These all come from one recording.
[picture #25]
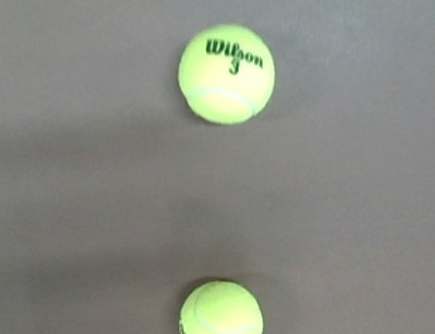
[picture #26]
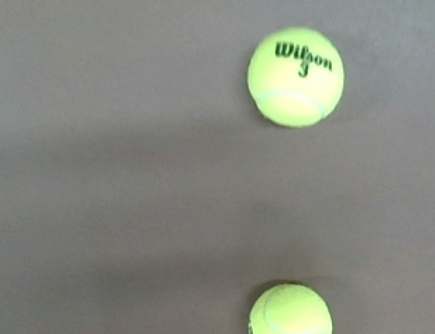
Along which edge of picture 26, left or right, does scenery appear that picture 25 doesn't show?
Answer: Left.
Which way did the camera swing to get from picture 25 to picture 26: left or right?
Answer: Left.
